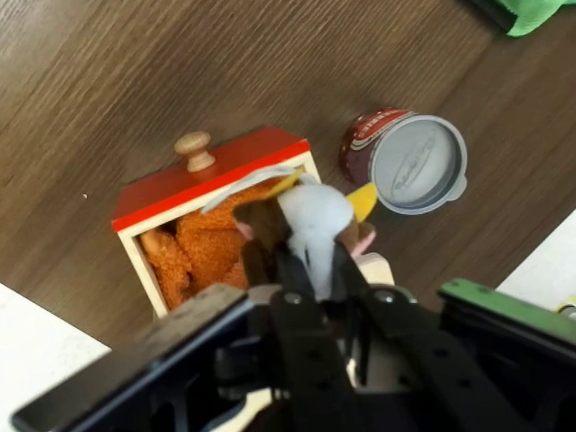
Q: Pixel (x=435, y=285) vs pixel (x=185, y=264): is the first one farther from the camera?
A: yes
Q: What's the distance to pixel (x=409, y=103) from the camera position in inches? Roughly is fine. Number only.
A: 15
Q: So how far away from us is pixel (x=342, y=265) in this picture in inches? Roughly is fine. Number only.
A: 6
